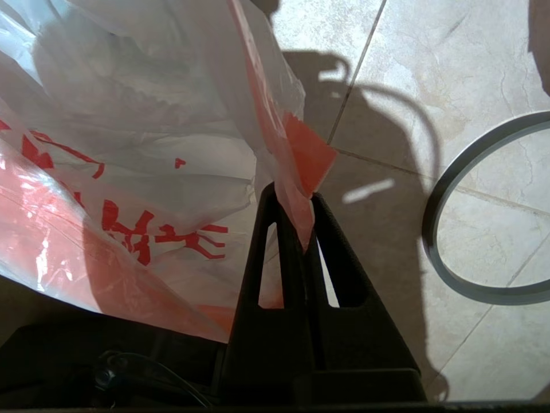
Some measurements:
[request] Which is at less depth: the point at (417,259) or the point at (376,76)?
[reply] That would be the point at (376,76).
[request] How far is the point at (530,222) to the point at (82,40), in cm? Roughly is fine.
[reply] 52 cm
[request] I want to know how far the point at (494,130) is from the camera. Give it in cm. Roughly is fine.
[reply] Around 40 cm.
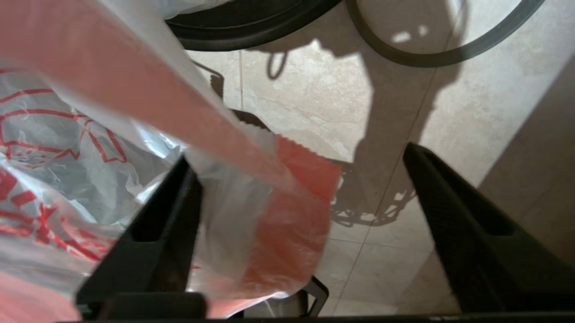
[request] Which is at less depth: the point at (491,148) or the point at (466,32)?
[reply] That would be the point at (466,32).
[request] How far is the point at (366,150) to the point at (503,153), in cm? Roughly is fine.
[reply] 24 cm
[request] I want to know how far the point at (369,62) is from the camera. Give it in cm. Roughly is fine.
[reply] Around 44 cm.
